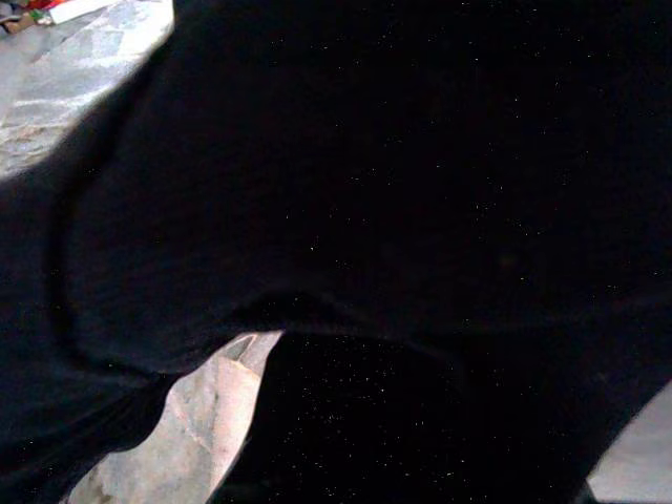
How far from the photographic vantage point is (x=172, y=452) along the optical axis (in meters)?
0.740

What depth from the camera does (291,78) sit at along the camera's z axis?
5.0cm

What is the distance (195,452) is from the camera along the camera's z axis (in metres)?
0.740

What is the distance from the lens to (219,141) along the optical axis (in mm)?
53

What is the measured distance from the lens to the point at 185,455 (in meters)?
0.738

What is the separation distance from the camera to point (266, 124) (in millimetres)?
52

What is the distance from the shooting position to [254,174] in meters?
0.054

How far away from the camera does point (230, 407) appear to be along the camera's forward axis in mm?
779

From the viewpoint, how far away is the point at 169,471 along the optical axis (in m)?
0.725
